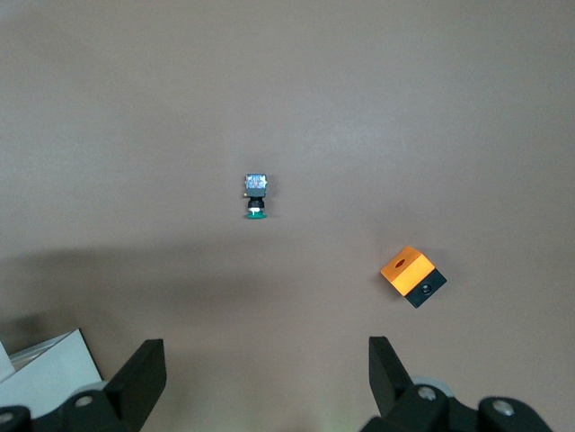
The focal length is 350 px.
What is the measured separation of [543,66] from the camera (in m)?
0.604

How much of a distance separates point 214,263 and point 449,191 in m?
0.454

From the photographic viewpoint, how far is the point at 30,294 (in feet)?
2.163

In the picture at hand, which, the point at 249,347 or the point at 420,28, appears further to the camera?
the point at 249,347

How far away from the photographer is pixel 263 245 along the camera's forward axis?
648mm

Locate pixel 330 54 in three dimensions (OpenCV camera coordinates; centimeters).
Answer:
(7.1, -28.4, 60.5)

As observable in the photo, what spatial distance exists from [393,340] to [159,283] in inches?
18.14

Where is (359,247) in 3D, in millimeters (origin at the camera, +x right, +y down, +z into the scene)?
(131, 57, 647)

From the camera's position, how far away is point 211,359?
67.6cm

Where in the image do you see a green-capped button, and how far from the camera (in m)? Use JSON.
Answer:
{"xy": [256, 193], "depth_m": 0.612}

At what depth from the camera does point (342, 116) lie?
2.029 feet

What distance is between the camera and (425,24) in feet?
1.960

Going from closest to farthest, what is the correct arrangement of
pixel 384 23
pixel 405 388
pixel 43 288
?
pixel 405 388
pixel 384 23
pixel 43 288

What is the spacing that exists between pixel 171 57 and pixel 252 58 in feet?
0.467

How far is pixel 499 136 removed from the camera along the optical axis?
0.620 metres

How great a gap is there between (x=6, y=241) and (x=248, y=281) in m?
0.460

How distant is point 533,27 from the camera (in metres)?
0.597

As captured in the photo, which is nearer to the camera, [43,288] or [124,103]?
[124,103]

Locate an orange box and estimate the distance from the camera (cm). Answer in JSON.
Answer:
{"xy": [413, 276], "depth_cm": 57.4}
